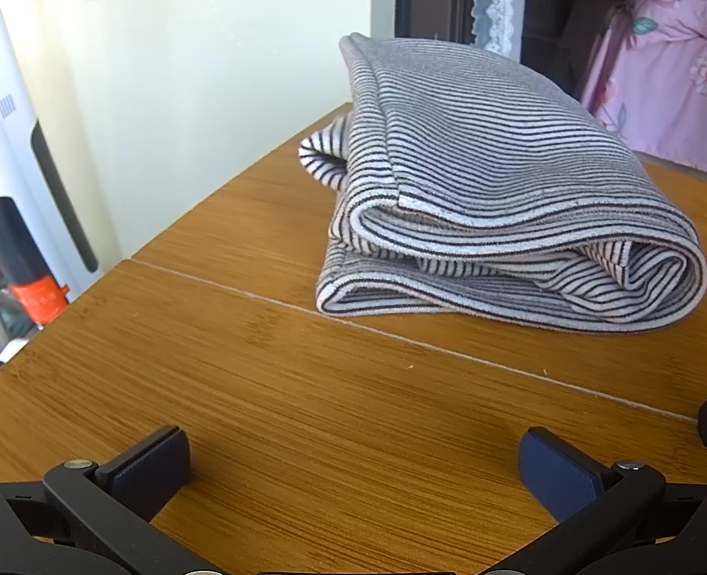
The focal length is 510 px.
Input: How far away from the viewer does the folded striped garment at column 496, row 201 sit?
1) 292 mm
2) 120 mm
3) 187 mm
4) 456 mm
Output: 3
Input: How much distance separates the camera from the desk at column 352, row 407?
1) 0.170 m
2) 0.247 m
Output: 1
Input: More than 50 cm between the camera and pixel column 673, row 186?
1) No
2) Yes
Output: 1
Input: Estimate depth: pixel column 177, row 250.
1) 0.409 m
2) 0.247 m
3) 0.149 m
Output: 2
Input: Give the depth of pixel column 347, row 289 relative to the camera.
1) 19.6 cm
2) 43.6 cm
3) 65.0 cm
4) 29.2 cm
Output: 1
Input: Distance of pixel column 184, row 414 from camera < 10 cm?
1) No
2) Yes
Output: 1
